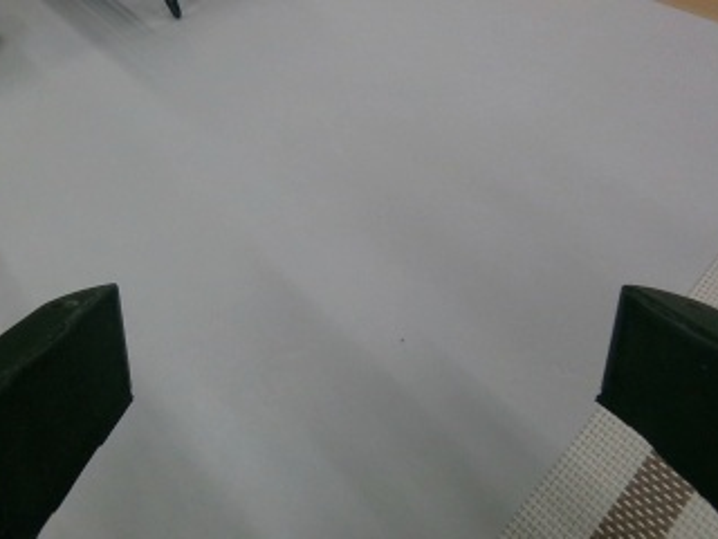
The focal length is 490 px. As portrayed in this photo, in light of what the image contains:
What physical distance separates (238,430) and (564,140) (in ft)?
0.500

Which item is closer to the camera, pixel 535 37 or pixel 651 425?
pixel 651 425

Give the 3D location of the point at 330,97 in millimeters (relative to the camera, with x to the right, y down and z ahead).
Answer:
(-12, -72, 204)

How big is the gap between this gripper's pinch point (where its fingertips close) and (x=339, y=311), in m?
0.042

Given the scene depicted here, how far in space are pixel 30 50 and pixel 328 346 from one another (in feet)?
0.737

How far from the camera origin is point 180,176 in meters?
0.186

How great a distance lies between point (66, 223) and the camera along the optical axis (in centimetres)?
17.7

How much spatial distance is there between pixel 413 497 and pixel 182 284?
0.320 ft

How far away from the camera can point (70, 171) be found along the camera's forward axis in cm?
19.0

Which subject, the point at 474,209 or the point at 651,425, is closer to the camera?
the point at 651,425

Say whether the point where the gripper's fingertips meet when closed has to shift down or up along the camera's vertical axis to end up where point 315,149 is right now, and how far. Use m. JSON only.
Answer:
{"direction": "up", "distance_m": 0.053}

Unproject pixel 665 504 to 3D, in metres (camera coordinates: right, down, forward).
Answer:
(0.074, 0.057, 0.124)

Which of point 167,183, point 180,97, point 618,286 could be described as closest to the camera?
point 618,286

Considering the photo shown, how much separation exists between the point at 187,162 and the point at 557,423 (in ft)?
0.517

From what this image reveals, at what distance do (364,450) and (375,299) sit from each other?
0.150 ft

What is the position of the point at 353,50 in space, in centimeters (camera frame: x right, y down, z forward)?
(-0.3, -9.9, 21.9)

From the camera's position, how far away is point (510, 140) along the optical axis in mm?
187

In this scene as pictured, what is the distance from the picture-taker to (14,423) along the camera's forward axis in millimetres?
58

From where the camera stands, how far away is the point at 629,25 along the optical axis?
217mm

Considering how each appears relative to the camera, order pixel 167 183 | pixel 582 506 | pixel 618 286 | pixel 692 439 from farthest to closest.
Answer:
pixel 167 183 > pixel 618 286 > pixel 582 506 > pixel 692 439

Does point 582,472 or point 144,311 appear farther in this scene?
point 144,311

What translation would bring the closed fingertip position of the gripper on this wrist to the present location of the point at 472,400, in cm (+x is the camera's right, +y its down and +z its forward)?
(3.1, 3.0, 2.6)

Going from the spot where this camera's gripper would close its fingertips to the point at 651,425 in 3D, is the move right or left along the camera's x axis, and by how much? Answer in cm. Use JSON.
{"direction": "right", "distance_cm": 4.7}

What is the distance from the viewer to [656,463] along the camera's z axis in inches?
5.05

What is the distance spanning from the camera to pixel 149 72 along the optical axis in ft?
0.721

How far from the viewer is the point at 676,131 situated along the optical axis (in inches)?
7.30

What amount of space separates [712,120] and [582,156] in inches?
2.00
